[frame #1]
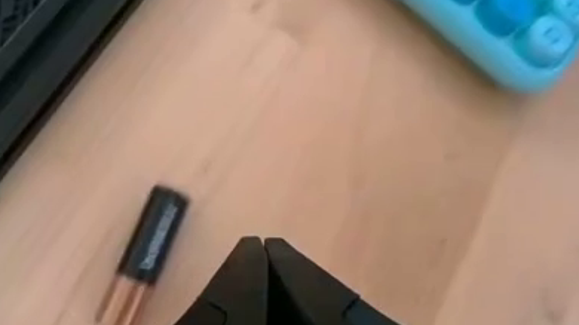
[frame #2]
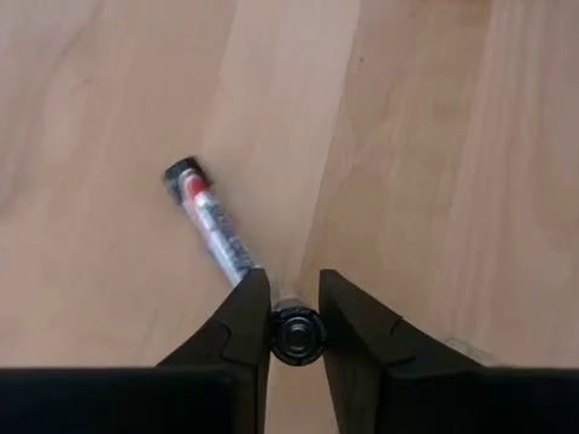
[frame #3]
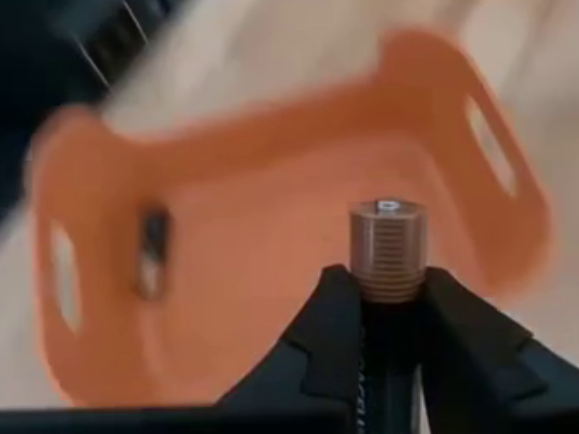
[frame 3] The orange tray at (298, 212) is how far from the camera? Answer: 30 centimeters.
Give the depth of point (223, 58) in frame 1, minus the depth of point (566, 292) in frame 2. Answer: 4 centimeters.
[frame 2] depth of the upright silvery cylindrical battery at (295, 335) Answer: 9 centimeters.
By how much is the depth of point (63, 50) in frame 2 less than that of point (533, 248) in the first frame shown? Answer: 5 centimeters.
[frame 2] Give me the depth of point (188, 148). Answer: 14 centimeters.
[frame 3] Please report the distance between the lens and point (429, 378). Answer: 9 centimeters.
